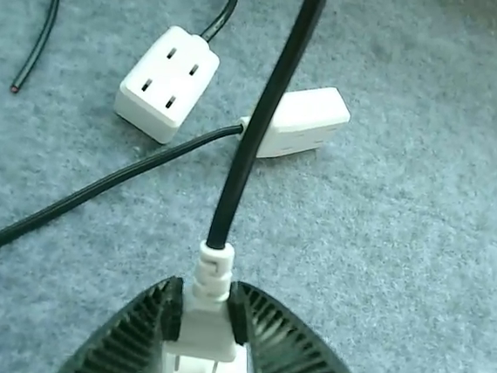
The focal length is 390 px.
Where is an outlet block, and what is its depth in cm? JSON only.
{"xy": [166, 83], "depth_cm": 16.7}
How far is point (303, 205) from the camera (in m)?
0.20
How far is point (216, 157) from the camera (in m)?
0.19
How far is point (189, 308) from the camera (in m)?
0.12
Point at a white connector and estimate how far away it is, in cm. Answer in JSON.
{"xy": [207, 341], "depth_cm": 11.7}
